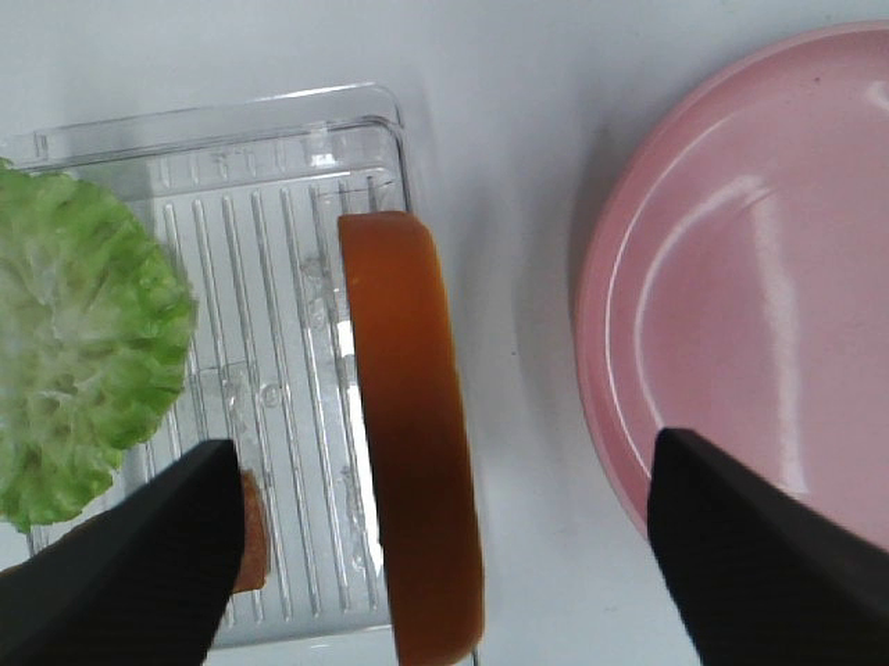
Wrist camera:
> What forward advance puts the fingertips level with the plate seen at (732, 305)?
(a) 131 mm
(b) 44 mm
(c) 76 mm
(d) 26 mm
(a) 131 mm
> How far laterally do the gripper fingers have to travel to be aligned with the plate?
(a) left 107 mm
(b) right 107 mm
(b) right 107 mm
